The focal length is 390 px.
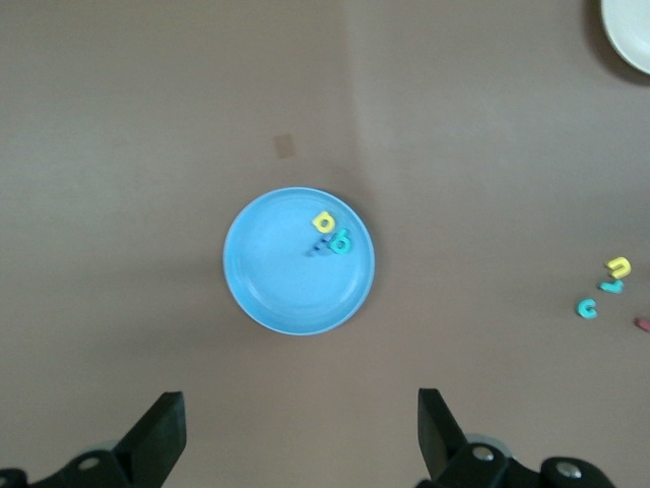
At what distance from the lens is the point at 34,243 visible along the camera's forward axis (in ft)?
1.811

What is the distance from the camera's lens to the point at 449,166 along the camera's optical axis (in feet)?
1.689

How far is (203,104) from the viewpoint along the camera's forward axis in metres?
0.514

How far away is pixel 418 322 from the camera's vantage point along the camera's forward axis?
1.796 ft

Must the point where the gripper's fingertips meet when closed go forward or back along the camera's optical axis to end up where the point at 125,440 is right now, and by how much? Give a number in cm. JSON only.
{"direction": "back", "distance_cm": 4.8}

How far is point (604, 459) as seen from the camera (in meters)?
0.565

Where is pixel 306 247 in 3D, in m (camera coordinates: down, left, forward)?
(-0.001, 0.030, 0.533)

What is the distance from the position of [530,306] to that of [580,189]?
0.168 metres

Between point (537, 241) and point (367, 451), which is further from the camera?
point (367, 451)

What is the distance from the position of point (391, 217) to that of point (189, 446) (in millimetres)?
455

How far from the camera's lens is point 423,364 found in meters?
0.556

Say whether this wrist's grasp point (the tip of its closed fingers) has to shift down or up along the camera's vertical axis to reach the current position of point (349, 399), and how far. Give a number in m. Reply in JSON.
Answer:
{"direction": "down", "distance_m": 0.155}

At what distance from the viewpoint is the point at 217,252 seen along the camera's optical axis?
0.543 m

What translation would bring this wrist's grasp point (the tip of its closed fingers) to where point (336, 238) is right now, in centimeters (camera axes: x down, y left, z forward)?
(-7.6, -2.2, 36.0)

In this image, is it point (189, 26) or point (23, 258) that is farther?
point (23, 258)

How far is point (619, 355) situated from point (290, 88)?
0.576 m

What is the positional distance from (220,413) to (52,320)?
0.280 meters

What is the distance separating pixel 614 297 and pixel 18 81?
85.2cm

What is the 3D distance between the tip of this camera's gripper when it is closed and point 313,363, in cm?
41.1

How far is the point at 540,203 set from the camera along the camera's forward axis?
517 millimetres

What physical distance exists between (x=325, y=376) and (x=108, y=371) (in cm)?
32.1

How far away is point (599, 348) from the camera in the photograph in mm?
542

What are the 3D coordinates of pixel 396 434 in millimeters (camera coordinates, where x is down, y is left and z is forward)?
(272, -100, 574)

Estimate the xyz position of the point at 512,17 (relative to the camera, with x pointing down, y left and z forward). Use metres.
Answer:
(-0.287, -0.229, 0.486)

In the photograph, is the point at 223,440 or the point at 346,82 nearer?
the point at 346,82
